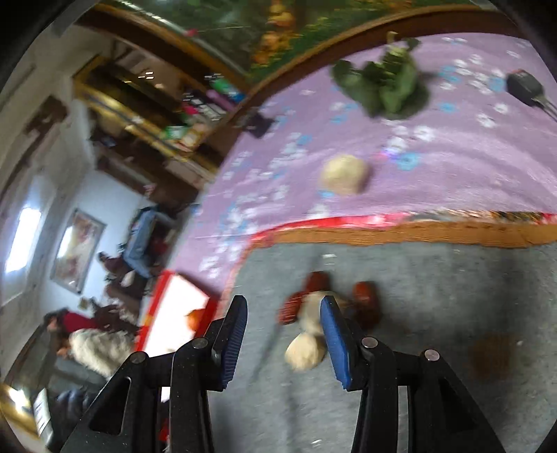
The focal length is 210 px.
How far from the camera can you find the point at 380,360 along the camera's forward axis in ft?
0.21

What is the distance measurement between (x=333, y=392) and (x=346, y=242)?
0.12 meters

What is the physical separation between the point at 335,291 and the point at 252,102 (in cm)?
150.6

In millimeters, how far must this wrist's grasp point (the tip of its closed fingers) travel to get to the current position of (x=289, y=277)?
81

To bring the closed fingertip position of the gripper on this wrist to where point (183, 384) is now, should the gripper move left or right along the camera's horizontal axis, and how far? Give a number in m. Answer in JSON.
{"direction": "left", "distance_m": 0.031}

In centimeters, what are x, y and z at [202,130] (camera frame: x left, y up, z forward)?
(75.3, 114.1, 177.1)

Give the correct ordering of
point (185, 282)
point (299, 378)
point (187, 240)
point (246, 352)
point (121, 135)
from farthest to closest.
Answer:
point (121, 135), point (187, 240), point (185, 282), point (246, 352), point (299, 378)

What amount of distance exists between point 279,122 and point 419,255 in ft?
1.49

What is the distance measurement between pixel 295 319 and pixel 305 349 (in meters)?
0.03

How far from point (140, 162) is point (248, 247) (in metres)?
3.94

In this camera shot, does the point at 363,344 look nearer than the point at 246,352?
Yes

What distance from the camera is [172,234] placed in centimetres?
364.3

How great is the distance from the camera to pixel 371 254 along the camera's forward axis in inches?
6.15

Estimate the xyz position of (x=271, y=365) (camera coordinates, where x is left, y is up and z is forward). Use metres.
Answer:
(0.008, -0.107, 0.177)

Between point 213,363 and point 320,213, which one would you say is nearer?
point 213,363

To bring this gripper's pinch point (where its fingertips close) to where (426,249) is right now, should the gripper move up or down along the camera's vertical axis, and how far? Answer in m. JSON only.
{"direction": "up", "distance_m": 0.036}

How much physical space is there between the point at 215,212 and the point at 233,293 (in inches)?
9.83

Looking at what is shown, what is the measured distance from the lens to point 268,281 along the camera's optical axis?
0.747 feet

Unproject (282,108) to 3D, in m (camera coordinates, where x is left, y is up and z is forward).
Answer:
(-0.006, 0.370, 0.486)

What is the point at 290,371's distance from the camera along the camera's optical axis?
0.16 meters

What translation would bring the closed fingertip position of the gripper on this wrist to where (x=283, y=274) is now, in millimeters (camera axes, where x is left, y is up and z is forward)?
(-2, 10, 87)

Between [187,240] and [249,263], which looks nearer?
[249,263]

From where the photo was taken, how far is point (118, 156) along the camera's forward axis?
2697mm

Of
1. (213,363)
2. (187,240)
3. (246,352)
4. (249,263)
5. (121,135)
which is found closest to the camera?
(213,363)

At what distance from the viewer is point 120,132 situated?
2.65m

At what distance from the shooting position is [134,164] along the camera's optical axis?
292.3cm

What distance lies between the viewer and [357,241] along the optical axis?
0.17 metres
